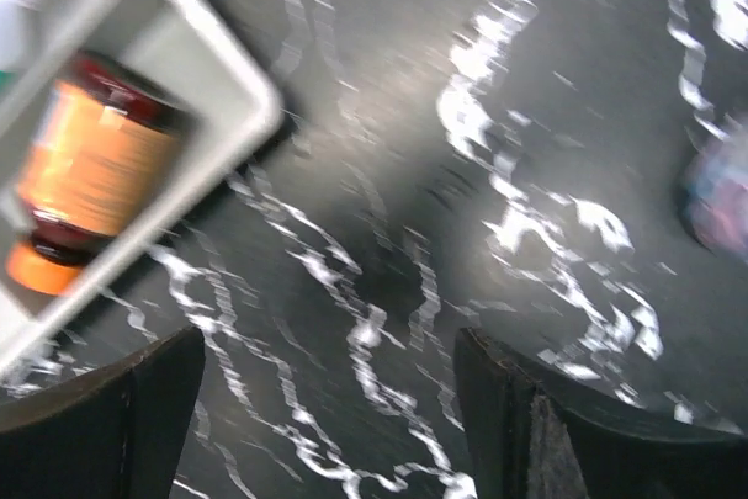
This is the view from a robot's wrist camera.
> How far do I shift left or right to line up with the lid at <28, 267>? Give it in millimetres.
It comes to 128 millimeters to the left.
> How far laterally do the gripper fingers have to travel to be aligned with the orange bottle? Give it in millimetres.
Probably 84 millimeters to the left.
